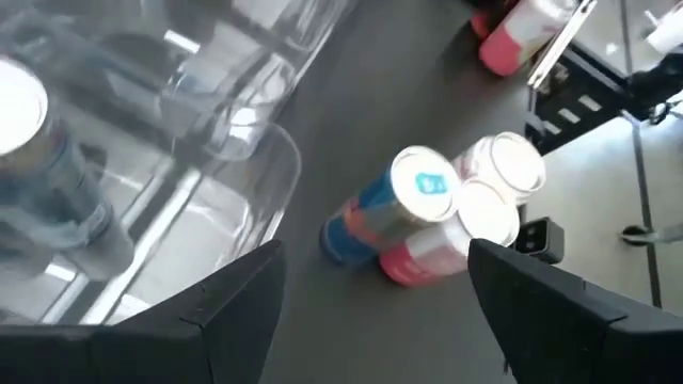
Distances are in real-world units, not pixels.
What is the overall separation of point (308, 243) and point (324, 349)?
0.09 m

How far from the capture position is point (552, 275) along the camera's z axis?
0.08 meters

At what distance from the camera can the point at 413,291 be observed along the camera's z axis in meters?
0.33

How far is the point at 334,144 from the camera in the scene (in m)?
0.37

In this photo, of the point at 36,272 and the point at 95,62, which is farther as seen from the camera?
the point at 95,62

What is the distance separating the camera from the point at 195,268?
0.27 meters

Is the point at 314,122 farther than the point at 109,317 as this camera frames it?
Yes

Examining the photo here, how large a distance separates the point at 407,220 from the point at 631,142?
288.3 centimetres

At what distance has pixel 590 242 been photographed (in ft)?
5.81

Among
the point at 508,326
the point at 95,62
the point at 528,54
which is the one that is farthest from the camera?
the point at 528,54

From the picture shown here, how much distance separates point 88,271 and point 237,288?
0.24 meters

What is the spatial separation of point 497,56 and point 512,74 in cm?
5.5

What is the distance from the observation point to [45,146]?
0.15 metres

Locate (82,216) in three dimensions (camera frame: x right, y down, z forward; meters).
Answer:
(-0.162, 0.013, 0.212)

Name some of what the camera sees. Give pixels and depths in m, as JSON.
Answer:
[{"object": "teal can", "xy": [406, 197], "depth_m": 0.208}]

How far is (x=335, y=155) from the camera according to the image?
0.36 metres

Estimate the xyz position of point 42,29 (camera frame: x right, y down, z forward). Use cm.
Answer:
(-26.2, -14.4, 29.7)

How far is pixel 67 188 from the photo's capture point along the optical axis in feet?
0.59
